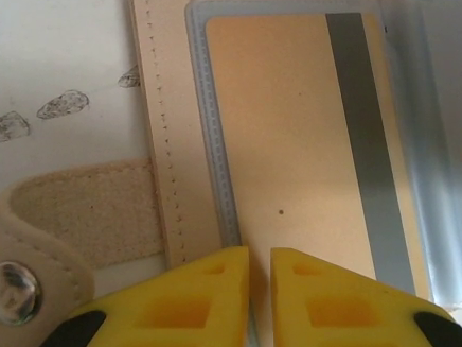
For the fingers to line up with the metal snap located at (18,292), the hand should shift 1.5 in to the left.
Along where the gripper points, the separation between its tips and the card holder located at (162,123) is 0.6 in.
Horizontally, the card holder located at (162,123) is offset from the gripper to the left.
